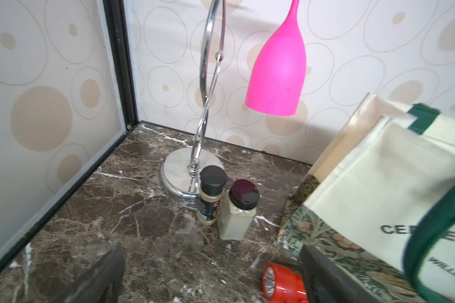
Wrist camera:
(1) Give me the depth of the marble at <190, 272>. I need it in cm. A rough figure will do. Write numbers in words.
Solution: twenty-six centimetres
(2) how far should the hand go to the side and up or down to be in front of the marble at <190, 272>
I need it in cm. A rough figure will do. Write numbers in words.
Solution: three centimetres to the left; seventeen centimetres down
